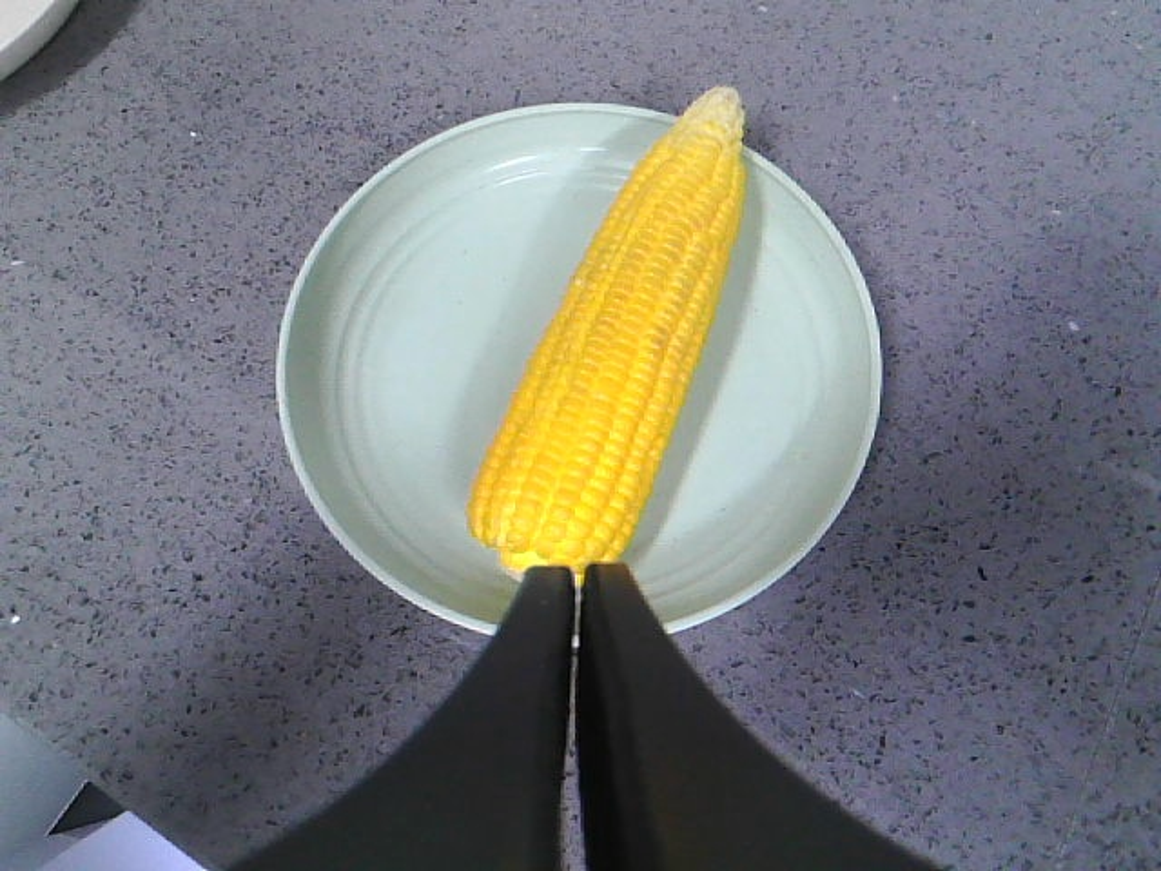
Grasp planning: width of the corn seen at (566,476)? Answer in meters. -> 0.046
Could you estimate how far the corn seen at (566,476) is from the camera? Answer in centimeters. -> 25.4
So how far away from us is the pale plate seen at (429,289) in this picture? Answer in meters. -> 0.324
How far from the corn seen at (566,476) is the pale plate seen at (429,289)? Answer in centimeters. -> 10.6
